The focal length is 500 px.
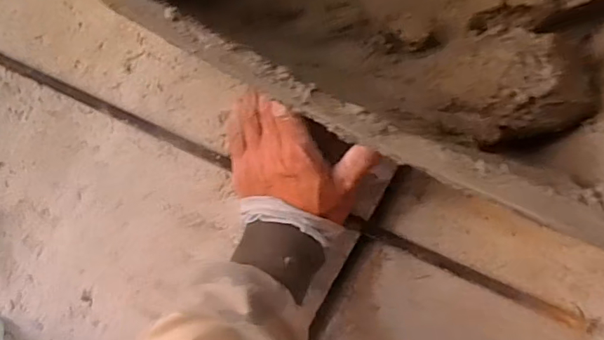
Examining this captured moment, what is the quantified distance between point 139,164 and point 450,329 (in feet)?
1.109

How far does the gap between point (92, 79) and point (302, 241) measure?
0.871 feet

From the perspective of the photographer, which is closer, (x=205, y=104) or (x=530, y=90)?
(x=530, y=90)

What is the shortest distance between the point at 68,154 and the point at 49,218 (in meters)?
0.071

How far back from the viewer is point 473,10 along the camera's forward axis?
461 mm

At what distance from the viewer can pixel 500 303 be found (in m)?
0.496

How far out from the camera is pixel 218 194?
489 mm

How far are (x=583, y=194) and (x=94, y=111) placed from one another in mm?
418

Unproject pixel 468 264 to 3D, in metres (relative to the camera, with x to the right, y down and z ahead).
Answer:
(0.147, 0.085, 0.492)

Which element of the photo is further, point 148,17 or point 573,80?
point 573,80

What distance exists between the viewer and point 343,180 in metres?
0.430

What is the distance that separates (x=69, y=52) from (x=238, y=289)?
0.302m

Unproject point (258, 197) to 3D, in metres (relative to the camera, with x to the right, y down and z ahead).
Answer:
(-0.040, 0.024, 0.439)

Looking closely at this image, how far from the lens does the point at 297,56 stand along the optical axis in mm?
462

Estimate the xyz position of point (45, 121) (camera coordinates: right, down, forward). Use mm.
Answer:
(-268, -50, 488)

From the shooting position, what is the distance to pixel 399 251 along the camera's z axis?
1.626ft

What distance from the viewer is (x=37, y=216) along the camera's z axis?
1.619 ft

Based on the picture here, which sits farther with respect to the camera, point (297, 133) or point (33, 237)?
point (33, 237)

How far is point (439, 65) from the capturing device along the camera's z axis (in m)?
0.457

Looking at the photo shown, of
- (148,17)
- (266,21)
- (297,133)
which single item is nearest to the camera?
(148,17)

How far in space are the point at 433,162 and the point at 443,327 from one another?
21.7 cm

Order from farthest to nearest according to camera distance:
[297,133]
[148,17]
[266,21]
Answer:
1. [266,21]
2. [297,133]
3. [148,17]

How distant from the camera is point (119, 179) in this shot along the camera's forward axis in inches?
19.50
